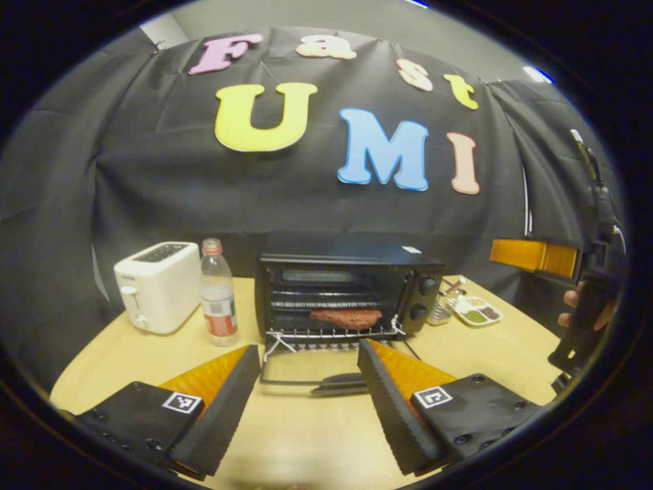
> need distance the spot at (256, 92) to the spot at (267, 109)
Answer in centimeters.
9.8 cm
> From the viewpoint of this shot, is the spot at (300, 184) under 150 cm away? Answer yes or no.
yes
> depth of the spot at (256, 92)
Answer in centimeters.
55.1 cm
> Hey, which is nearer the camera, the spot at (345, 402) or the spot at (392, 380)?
the spot at (392, 380)
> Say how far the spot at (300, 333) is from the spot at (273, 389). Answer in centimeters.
15.0 cm
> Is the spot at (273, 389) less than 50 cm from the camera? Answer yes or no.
yes
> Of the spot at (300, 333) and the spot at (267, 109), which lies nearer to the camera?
the spot at (300, 333)
